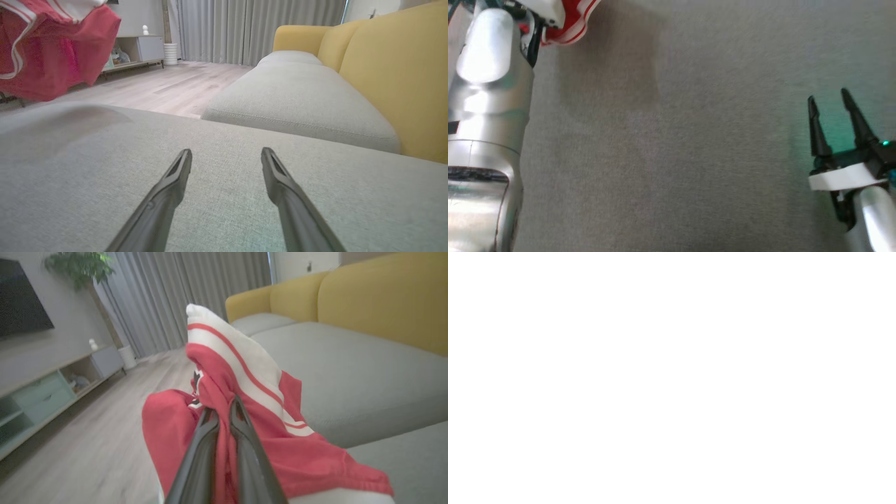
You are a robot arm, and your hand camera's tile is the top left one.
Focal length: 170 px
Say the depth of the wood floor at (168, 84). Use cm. 201.9 centimetres
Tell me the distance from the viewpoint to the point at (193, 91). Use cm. 180.0 centimetres
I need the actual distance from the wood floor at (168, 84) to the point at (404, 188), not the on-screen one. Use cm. 214.1 centimetres
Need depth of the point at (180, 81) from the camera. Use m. 2.151 metres
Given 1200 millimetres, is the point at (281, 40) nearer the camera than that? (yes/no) No
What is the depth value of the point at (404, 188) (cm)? 20.1 centimetres
